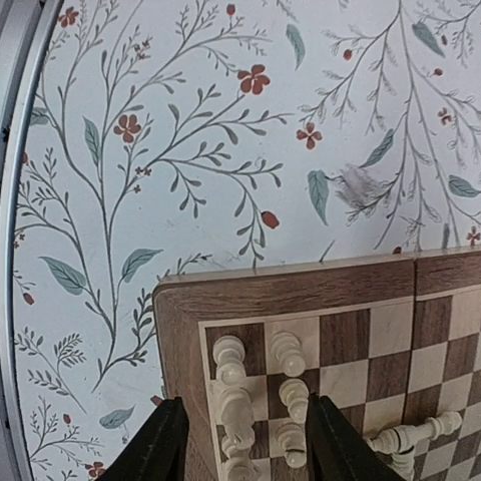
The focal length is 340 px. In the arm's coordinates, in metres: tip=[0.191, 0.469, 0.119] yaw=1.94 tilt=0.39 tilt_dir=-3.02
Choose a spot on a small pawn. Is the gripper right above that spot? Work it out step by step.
Small pawn: pixel (286, 351)
Spot straight below the gripper: (228, 334)
Error right in the image ≈ 0.028 m
Error up in the image ≈ -0.008 m
Image right, in the arm's axes = (cos(yaw), sin(yaw)) = (cos(1.94), sin(1.94)) = (-0.361, 0.933)
Image up, in the arm's axes = (-sin(yaw), cos(yaw)) = (-0.933, -0.361)
Move = error right × image right + error up × image up = 0.028 × (-0.361, 0.933) + (-0.008) × (-0.933, -0.361) = (-0.003, 0.029) m
Target = tip + move = (0.191, 0.469) + (-0.003, 0.029) = (0.188, 0.498) m
Length of the move = √((-0.003)² + 0.029²) = 0.029 m
Lined up (within 0.02 m)? 0.029 ≥ 0.02, so no
